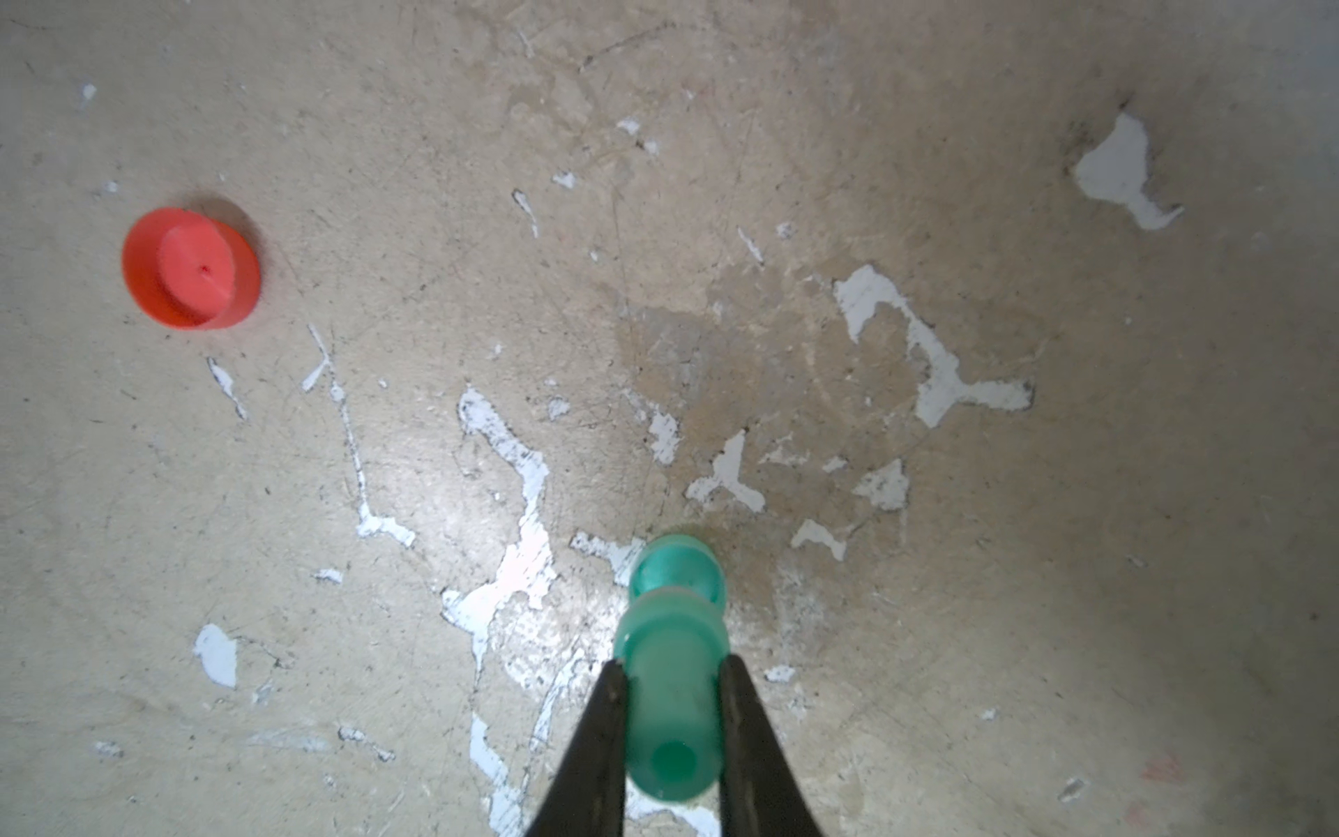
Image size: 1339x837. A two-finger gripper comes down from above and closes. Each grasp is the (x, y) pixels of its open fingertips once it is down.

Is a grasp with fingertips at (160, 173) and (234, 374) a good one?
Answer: Yes

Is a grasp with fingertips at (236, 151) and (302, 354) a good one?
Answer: No

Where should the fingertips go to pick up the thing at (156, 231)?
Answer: [[201, 378], [206, 164]]

